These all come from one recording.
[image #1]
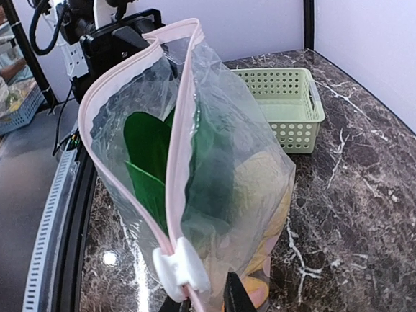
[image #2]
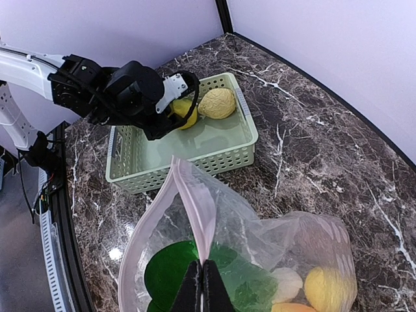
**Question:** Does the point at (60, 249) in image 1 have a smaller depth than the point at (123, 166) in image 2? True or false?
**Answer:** true

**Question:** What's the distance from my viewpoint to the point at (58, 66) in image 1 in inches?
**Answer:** approx. 29.1 inches

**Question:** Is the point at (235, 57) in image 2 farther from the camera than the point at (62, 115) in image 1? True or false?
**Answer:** false

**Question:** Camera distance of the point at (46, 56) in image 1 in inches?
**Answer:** approx. 27.7 inches

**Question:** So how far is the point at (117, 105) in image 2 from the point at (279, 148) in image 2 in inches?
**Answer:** approx. 12.4 inches

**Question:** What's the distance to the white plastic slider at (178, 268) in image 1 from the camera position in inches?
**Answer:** approx. 2.8 inches

